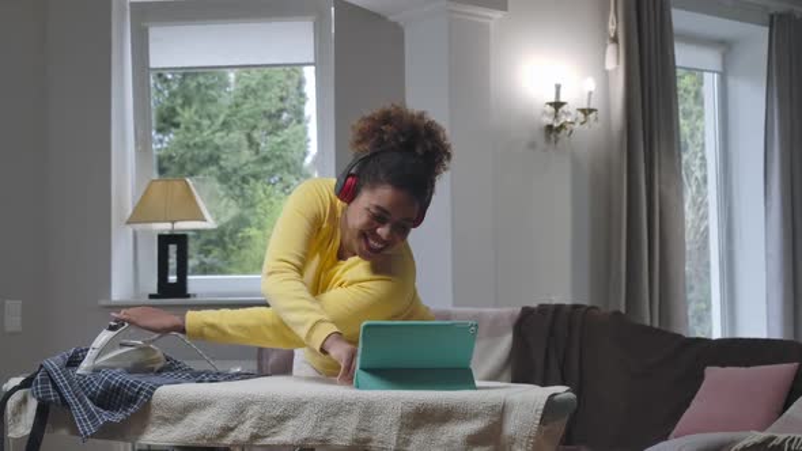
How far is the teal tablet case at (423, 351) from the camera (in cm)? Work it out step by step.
Edge pixels: (357, 354), (472, 356)
Actual size ~ 17.7 cm
Size in pixels = sqrt((472 - 357)**2 + (356 - 354)**2) = 115 px
Focal length ~ 1050 px
Distance from the camera = focal length * actual size / size in pixels = 1050 * 17.7 / 115 = 161.6 cm
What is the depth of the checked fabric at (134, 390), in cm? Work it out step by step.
Edge pixels: (31, 391), (257, 374)
Actual size ~ 34.9 cm
Size in pixels = sqrt((257 - 31)**2 + (391 - 374)**2) = 227 px
Distance from the camera = focal length * actual size / size in pixels = 1050 * 34.9 / 227 = 161.4 cm
